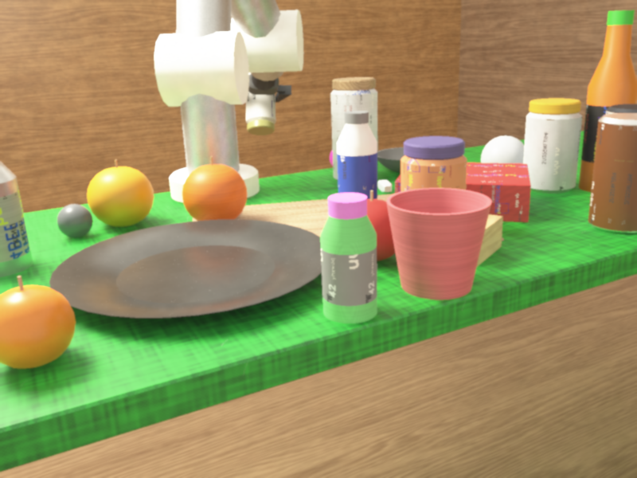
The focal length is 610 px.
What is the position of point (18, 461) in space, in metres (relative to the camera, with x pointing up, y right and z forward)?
(-0.136, -0.183, 0.372)

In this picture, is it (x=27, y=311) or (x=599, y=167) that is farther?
(x=599, y=167)

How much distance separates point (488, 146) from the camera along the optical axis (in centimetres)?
88.6

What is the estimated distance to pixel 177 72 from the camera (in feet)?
2.61

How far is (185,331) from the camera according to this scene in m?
0.48

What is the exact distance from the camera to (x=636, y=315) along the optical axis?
1.97 metres

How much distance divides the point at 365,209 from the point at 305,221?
288 millimetres

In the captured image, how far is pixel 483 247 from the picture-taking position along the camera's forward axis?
1.926 ft

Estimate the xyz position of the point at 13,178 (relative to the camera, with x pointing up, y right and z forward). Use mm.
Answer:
(61, -303, 604)

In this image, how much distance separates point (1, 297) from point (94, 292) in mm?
114

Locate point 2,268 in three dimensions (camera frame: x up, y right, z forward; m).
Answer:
(-0.029, -0.314, 0.604)

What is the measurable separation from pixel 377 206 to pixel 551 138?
0.35 m

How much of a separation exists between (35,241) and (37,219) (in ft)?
0.35

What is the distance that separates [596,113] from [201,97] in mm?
522

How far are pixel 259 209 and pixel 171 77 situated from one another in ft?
0.68

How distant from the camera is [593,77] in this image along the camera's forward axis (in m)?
0.80

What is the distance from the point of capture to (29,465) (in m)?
1.38

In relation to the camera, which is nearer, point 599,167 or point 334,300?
point 334,300

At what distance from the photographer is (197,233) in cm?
67.9

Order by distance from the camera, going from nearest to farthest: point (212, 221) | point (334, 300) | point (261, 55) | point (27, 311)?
point (27, 311) → point (334, 300) → point (212, 221) → point (261, 55)

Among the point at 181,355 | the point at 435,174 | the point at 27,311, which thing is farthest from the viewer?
the point at 435,174

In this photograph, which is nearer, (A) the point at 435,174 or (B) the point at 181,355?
(B) the point at 181,355

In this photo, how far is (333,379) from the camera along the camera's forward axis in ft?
5.50
